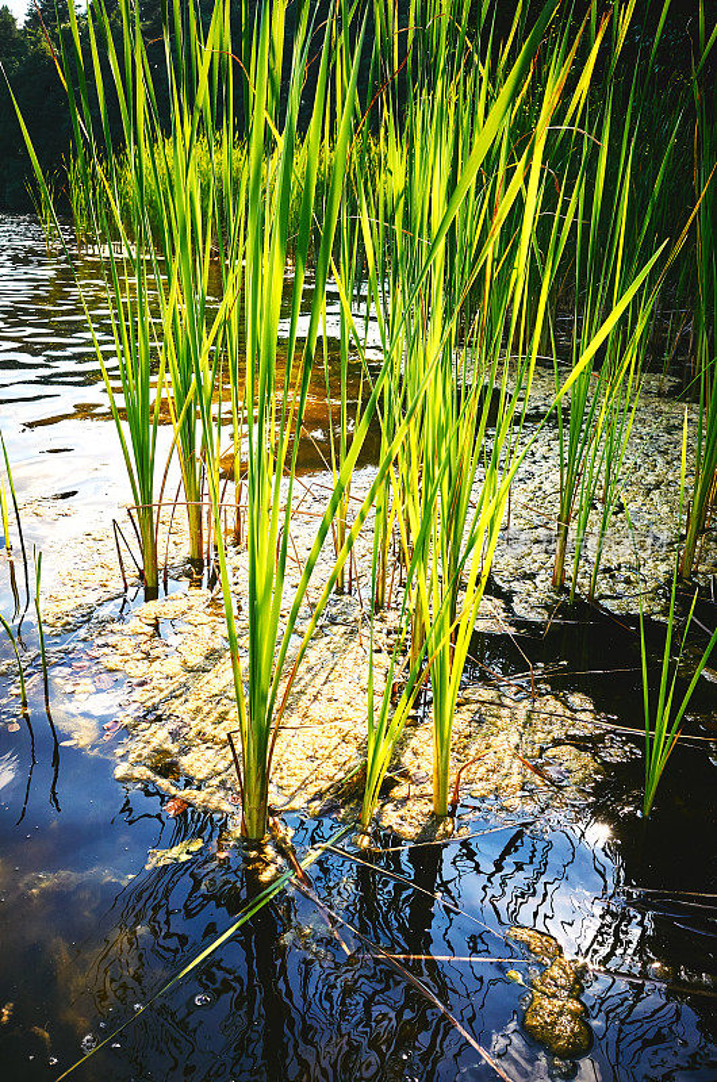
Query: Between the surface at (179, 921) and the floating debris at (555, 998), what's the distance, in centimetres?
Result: 52.1 centimetres
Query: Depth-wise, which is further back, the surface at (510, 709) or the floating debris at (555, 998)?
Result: The surface at (510, 709)
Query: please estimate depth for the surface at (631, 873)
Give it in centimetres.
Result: 122.6 centimetres
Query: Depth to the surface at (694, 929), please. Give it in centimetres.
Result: 115.0 centimetres
